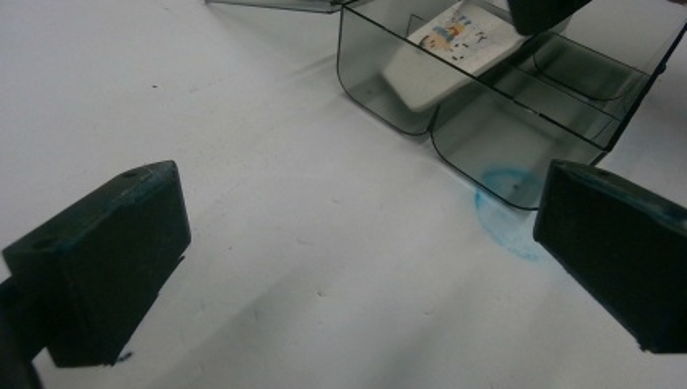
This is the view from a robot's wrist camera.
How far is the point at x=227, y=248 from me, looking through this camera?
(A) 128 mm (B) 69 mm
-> A
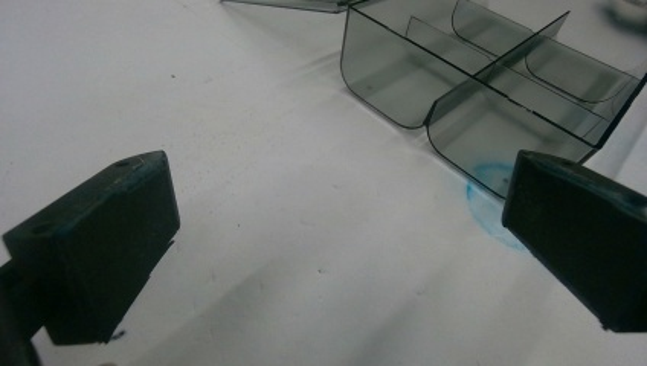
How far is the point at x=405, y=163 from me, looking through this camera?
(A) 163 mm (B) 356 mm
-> A
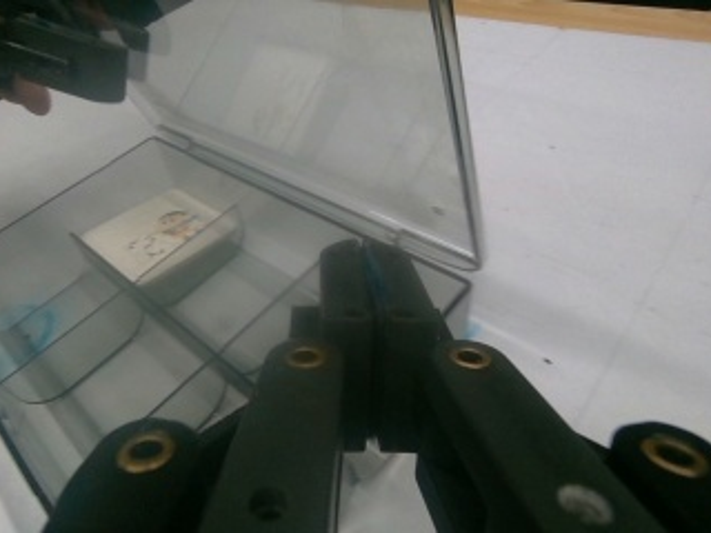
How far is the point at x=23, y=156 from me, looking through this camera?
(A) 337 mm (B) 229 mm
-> A
